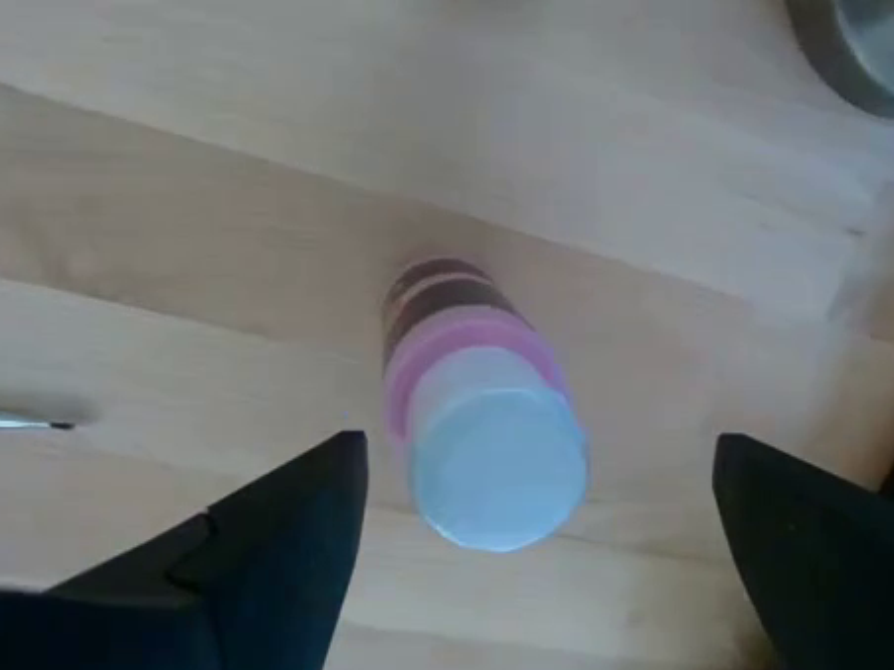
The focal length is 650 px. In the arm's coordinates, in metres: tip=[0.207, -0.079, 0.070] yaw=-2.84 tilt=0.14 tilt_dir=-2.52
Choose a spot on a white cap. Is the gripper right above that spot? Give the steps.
White cap: at (489, 453)
Going straight down, the gripper lands at: (549, 460)
Error right in the picture ≈ -0.013 m
Error up in the picture ≈ 0.009 m
Picture right, in the arm's axes = (cos(yaw), sin(yaw)) = (cos(-2.84), sin(-2.84)) = (-0.955, -0.297)
Picture up, in the arm's axes = (-sin(yaw), cos(yaw)) = (0.297, -0.955)
Move = error right × picture right + error up × picture up = -0.013 × (-0.955, -0.297) + 0.009 × (0.297, -0.955) = (0.015, -0.005) m
Target = tip + move = (0.207, -0.079) + (0.015, -0.005) = (0.222, -0.084) m
Length of the move = √(0.015² + (-0.005)²) = 0.016 m
Lined up (within 0.02 m)? 0.016 < 0.02, so yes
